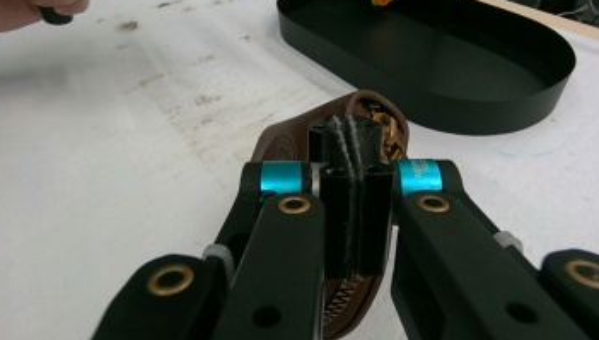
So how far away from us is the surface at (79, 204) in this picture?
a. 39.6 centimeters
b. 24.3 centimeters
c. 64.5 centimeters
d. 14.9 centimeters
b.
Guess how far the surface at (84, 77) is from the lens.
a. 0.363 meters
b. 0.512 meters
a.
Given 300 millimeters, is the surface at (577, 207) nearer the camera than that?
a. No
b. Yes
b.
